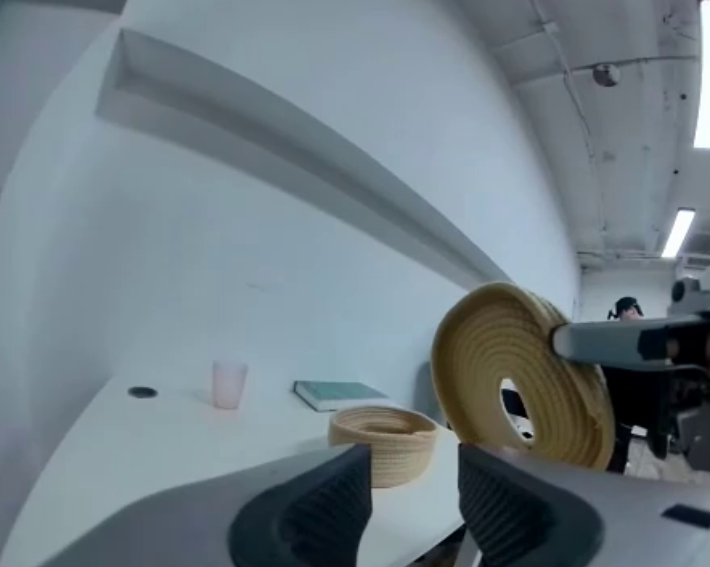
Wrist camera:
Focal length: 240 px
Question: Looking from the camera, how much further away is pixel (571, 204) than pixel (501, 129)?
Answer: 119.3 centimetres

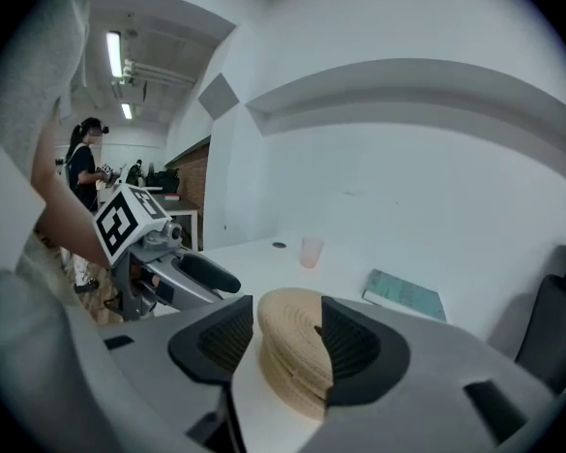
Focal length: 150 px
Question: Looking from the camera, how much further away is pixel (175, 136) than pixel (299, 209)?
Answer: 182.2 centimetres

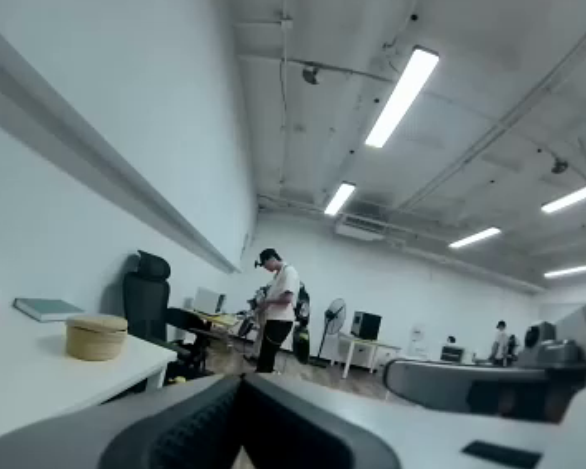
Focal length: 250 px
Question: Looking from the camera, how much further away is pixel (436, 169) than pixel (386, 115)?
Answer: 154.1 centimetres

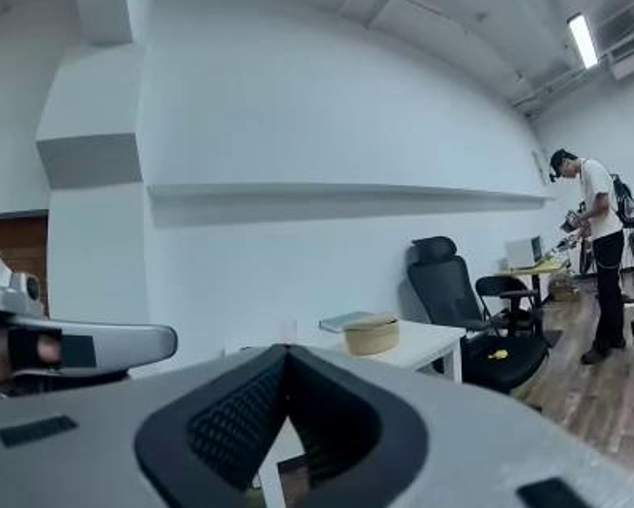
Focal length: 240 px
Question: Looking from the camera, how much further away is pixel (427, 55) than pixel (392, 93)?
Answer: 48.9 centimetres

